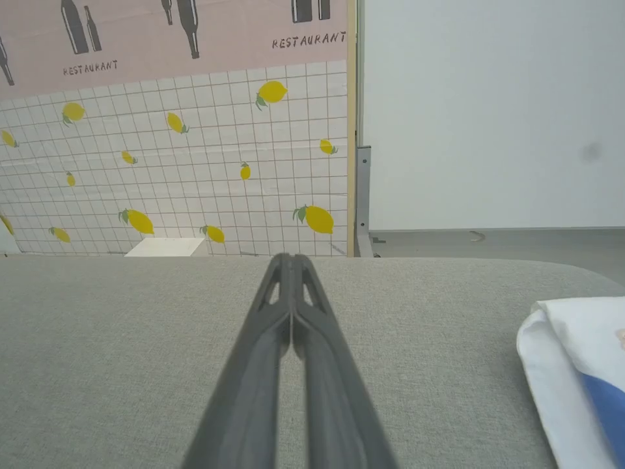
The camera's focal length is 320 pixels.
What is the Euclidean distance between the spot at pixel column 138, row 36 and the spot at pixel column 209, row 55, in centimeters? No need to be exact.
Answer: 20 cm
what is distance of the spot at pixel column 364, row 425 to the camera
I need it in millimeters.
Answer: 58 mm
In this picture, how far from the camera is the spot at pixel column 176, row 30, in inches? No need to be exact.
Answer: 30 in
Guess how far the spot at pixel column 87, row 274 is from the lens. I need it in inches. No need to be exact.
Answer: 17 in
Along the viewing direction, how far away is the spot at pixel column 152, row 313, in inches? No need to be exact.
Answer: 13 in
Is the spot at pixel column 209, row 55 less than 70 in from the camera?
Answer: yes
